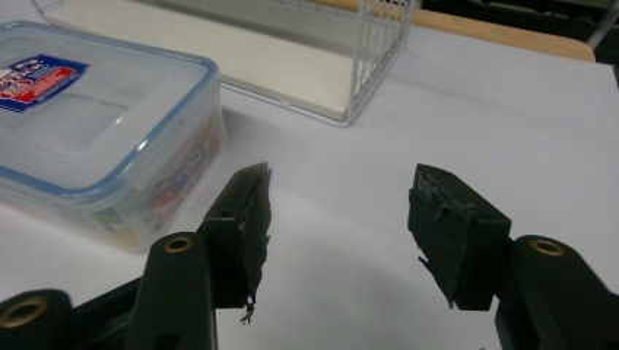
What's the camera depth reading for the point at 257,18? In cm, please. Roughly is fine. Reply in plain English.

Depth: 36 cm.

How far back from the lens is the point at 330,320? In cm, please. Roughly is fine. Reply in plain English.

I'd say 17 cm.

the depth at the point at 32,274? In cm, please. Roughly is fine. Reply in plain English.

Around 18 cm.

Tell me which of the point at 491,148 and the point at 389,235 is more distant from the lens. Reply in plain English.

The point at 491,148 is more distant.

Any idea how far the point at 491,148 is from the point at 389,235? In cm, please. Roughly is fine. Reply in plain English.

They're about 12 cm apart.

